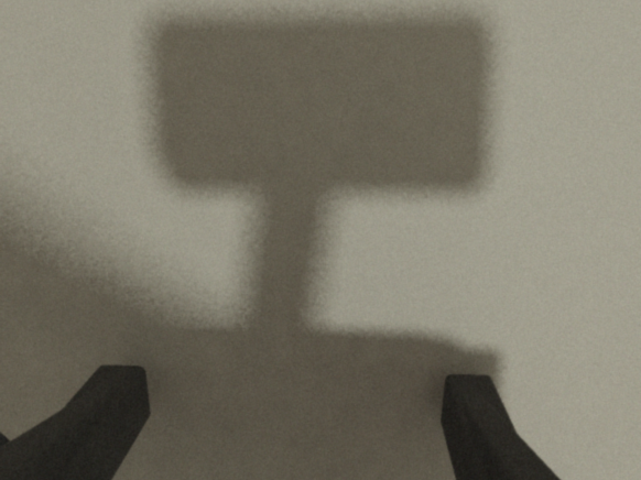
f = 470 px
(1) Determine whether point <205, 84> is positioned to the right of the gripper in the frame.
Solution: no
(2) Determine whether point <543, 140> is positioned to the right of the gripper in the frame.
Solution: yes
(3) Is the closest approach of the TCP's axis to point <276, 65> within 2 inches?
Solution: no
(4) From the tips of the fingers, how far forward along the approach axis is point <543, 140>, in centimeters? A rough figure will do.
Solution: approx. 1 centimeter
